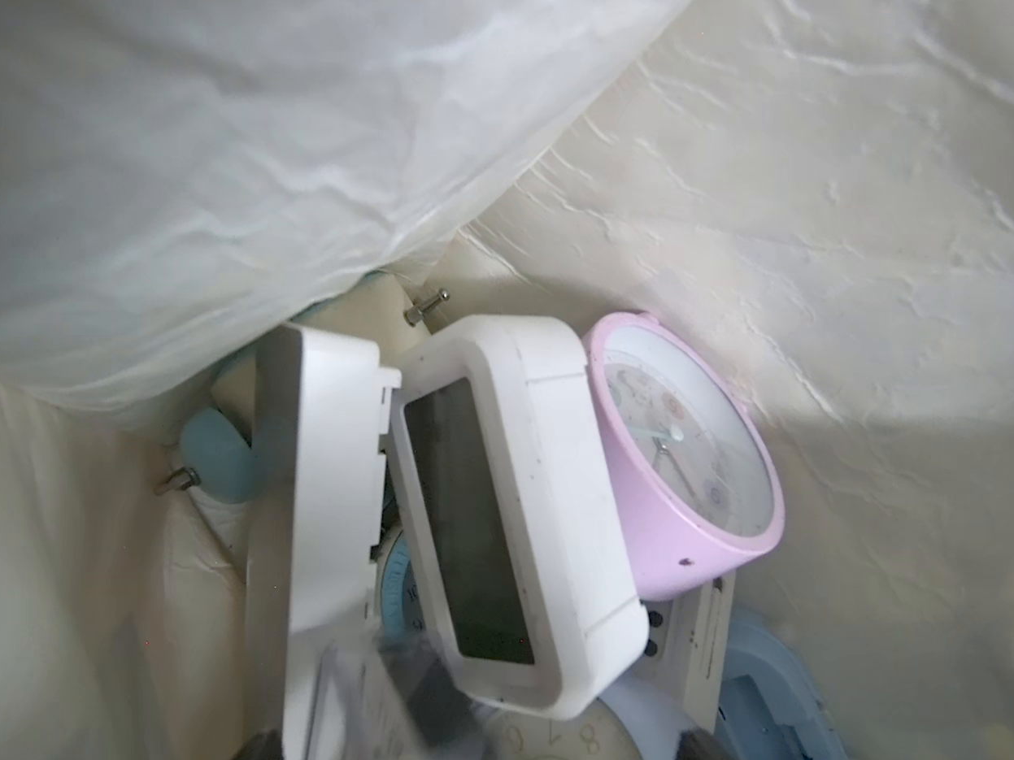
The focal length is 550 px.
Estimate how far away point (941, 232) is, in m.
0.123
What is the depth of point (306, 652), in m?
0.141
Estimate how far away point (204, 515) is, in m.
0.208
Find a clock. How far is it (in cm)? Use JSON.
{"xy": [694, 476], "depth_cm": 16.6}
